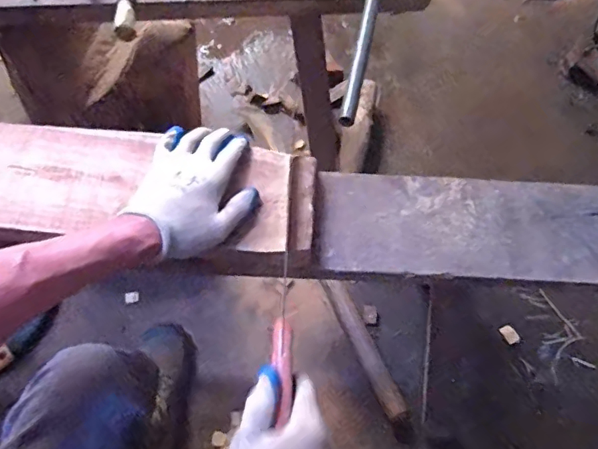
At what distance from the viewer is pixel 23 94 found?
3.172ft

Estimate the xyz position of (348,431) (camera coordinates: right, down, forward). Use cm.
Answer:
(9.1, 38.2, 94.0)

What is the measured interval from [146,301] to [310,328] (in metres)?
0.334

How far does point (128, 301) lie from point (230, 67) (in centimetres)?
68.1

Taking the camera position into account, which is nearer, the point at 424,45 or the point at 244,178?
the point at 244,178

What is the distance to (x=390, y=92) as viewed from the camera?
4.383 ft

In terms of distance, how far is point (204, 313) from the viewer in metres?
1.022

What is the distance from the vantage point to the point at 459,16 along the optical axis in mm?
1541

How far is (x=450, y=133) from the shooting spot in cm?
132.5

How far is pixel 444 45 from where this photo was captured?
1.532 meters

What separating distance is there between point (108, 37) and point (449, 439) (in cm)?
98.5

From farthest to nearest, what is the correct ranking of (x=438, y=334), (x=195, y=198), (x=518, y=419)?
1. (x=438, y=334)
2. (x=518, y=419)
3. (x=195, y=198)

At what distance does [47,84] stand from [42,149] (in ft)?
1.523

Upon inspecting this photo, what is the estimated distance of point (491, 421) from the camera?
92.5cm

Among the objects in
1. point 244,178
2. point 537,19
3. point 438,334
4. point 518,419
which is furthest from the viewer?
point 537,19

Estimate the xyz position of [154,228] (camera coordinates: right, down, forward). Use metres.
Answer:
(-0.138, 0.004, 0.487)

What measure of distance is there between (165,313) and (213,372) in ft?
0.535

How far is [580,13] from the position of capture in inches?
57.30

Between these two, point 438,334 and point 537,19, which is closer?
point 438,334

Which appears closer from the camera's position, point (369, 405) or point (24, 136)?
point (24, 136)

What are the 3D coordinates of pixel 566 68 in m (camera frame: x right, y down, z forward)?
(0.684, -0.401, 1.307)

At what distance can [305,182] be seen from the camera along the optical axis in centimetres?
57.1

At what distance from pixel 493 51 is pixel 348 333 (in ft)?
3.307
